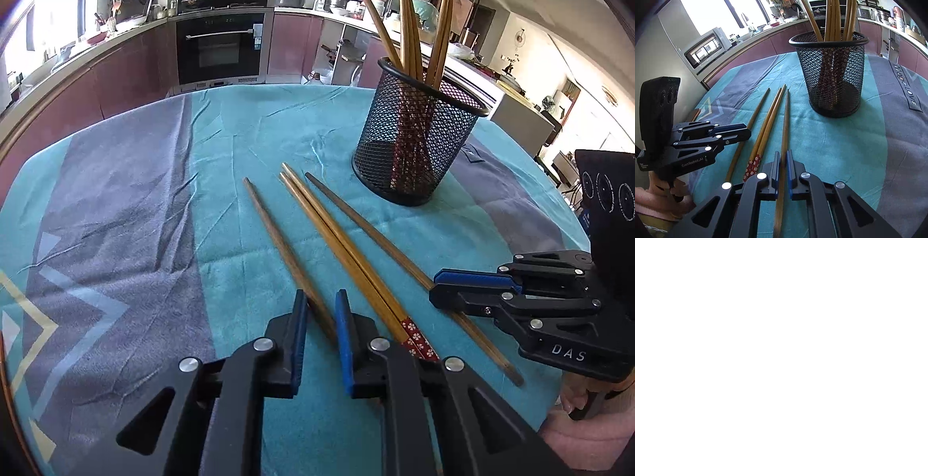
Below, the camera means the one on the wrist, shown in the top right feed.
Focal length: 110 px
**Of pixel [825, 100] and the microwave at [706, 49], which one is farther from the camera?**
the microwave at [706, 49]

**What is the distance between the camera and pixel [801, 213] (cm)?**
8.5 centimetres

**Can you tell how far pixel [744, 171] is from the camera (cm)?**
13.4 centimetres

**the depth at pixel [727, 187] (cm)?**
6.1 centimetres

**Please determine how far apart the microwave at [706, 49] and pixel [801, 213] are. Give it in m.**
0.992 metres

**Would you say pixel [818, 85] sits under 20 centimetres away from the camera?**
yes

